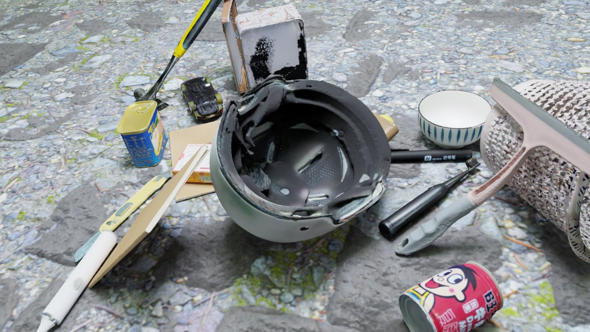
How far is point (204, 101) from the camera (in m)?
0.889
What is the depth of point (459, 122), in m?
0.686
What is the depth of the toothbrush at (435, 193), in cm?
62.6
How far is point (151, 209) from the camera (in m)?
0.556
